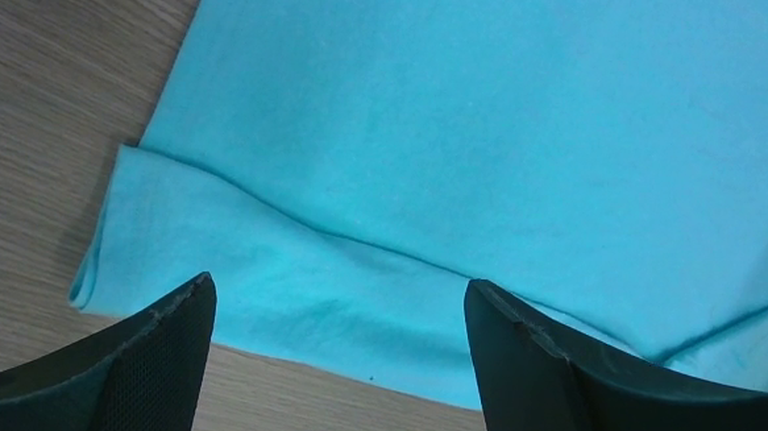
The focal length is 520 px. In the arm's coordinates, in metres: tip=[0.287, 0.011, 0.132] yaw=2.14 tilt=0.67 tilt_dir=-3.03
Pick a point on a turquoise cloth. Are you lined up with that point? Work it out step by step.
Turquoise cloth: pixel (423, 96)
Going straight down, the gripper lands at: (265, 194)
Offset right in the picture ≈ 0.085 m
Offset up in the picture ≈ 0.047 m
Picture right, in the arm's axes = (cos(yaw), sin(yaw)) = (cos(2.14), sin(2.14)) = (-0.539, 0.842)
Picture up, in the arm's axes = (-sin(yaw), cos(yaw)) = (-0.842, -0.539)
Move = offset right × picture right + offset up × picture up = 0.085 × (-0.539, 0.842) + 0.047 × (-0.842, -0.539) = (-0.085, 0.046) m
Target = tip + move = (0.287, 0.011) + (-0.085, 0.046) = (0.202, 0.057) m
Distance to move = √((-0.085)² + 0.046²) = 0.097 m
Lined up (within 0.02 m)? 0.097 ≥ 0.02, so no
